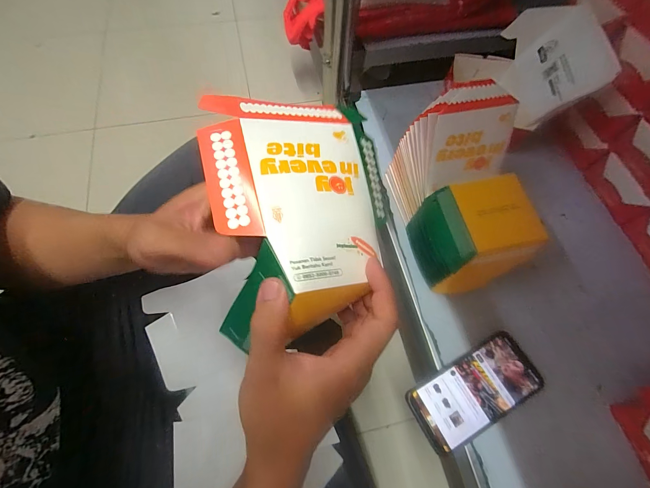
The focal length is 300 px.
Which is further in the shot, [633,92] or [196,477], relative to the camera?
[633,92]

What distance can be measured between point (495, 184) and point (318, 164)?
0.235 meters

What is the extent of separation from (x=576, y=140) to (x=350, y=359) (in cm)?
59.8

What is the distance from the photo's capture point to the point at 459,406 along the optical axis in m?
0.381

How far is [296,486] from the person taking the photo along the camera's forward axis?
0.735 feet

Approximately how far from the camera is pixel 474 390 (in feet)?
1.278

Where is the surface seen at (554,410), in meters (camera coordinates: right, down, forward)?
(0.301, 0.219, 0.399)

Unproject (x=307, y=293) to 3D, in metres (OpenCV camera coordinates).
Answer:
(-0.012, 0.035, 0.211)

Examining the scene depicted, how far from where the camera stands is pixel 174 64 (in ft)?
3.508

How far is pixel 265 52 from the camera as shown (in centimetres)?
104.4

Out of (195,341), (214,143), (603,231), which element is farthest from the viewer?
(603,231)

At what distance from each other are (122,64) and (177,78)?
0.186m

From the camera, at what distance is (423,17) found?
2.169 feet

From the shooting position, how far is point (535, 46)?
53.5 cm

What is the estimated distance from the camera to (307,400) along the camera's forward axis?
0.201 meters

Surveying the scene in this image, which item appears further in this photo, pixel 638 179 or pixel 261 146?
pixel 638 179

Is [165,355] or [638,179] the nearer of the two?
[165,355]

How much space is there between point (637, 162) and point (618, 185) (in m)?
0.041

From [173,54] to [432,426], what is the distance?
1304 millimetres

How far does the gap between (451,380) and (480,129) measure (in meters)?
0.317

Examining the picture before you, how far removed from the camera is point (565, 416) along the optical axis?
0.395 m

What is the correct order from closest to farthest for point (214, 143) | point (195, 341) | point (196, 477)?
point (214, 143) → point (196, 477) → point (195, 341)

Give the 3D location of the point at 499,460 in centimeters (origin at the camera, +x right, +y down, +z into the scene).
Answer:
(21.9, 27.2, 38.1)
